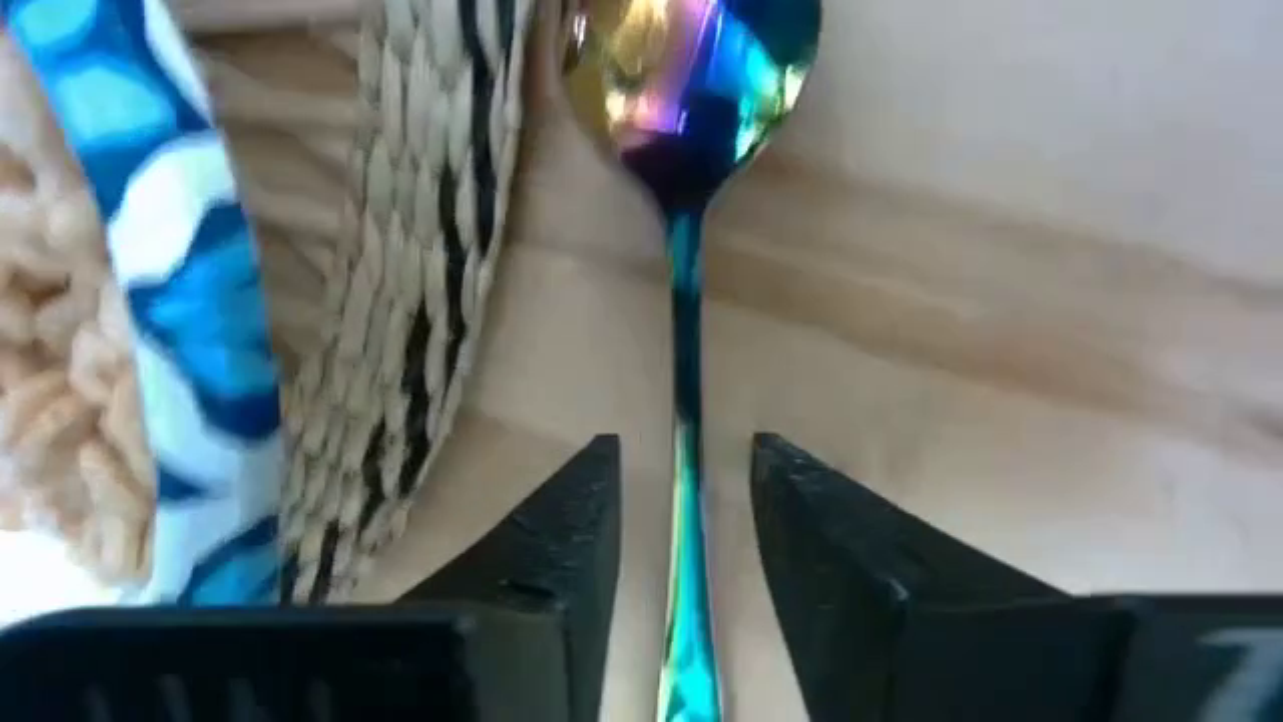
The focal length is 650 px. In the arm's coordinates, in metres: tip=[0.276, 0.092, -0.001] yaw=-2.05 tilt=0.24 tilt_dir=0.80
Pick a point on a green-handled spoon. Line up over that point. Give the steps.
Green-handled spoon: pixel (688, 81)
Where the gripper would land: (699, 464)
Error right in the picture ~ -0.003 m
Error up in the picture ~ 0.060 m
Picture right, in the arm's axes = (cos(yaw), sin(yaw)) = (cos(-2.05), sin(-2.05)) = (-0.461, -0.887)
Picture up, in the arm's axes = (-sin(yaw), cos(yaw)) = (0.887, -0.461)
Move = error right * picture right + error up * picture up = -0.003 * (-0.461, -0.887) + 0.060 * (0.887, -0.461) = (0.055, -0.025) m
Goal = tip + move = (0.276, 0.092) + (0.055, -0.025) = (0.331, 0.067) m
Distance to move = sqrt(0.055**2 + (-0.025)**2) = 0.060 m
Lined up before moving (within 0.02 m)? 0.060 >= 0.02, so no
